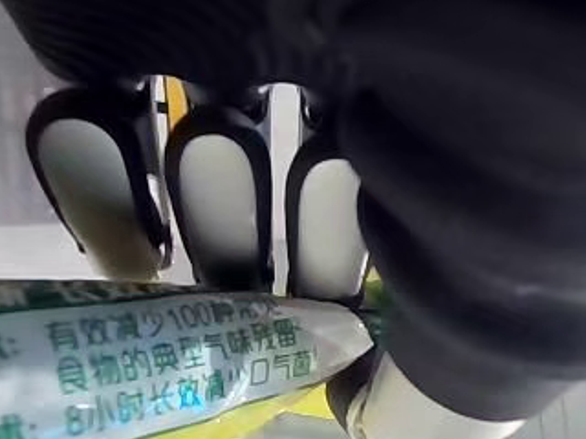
Work out how far pixel (x=277, y=72) is from pixel (x=392, y=278).
Options: 5.6 cm | 3.5 cm | 1.4 cm | 2.2 cm
3.5 cm
Work out how far pixel (x=96, y=2) is from pixel (x=202, y=145).
Options: 7.5 cm | 2.5 cm | 4.3 cm
2.5 cm
Work out how far pixel (x=37, y=21) is from pixel (x=510, y=335).
Options: 7.8 cm | 12.4 cm
7.8 cm
